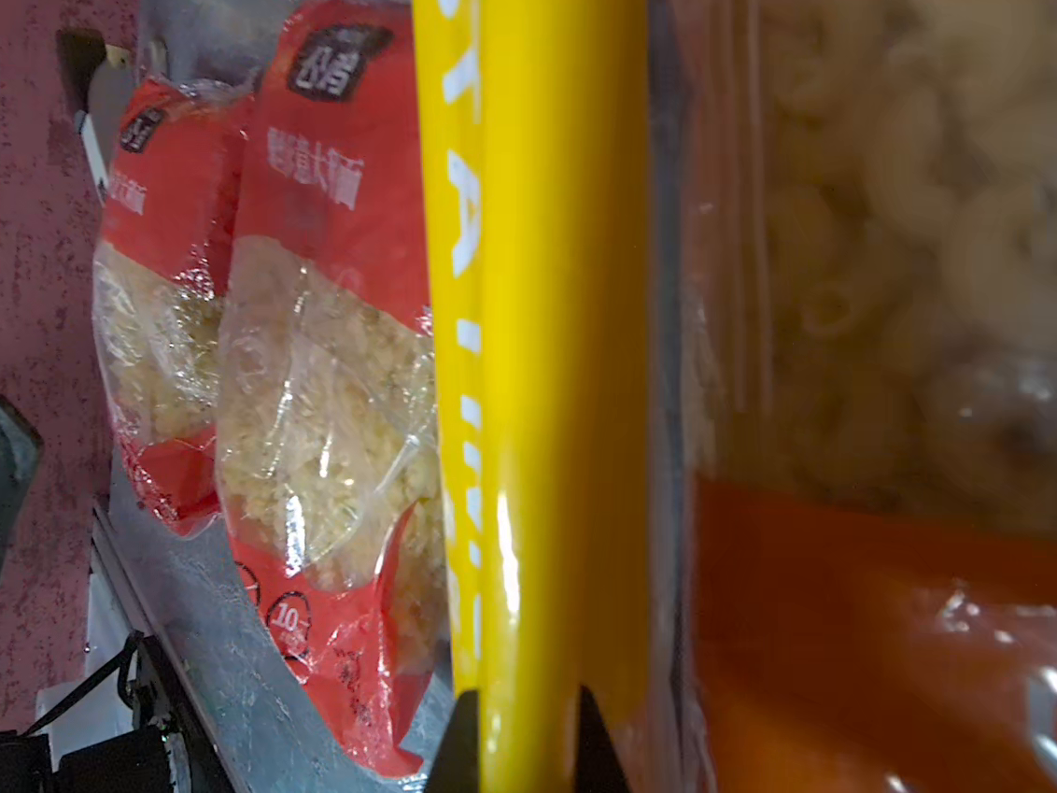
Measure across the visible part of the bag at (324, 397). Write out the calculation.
True size: about 23.6 cm
Edge pixels: (301, 8), (345, 750)
Apparent size = sqrt((345 - 301)^2 + (750 - 8)^2) = 743 px
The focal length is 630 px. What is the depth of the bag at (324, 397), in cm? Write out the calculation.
Distance = focal length * true size / apparent size = 630 * 23.6 / 743 = 20.0 cm
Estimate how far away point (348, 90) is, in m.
0.180
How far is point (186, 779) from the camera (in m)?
0.385
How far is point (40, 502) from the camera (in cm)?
59.0
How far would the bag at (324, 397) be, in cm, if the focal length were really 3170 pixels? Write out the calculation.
Distance = focal length * true size / apparent size = 3170 * 23.6 / 743 = 100.7 cm
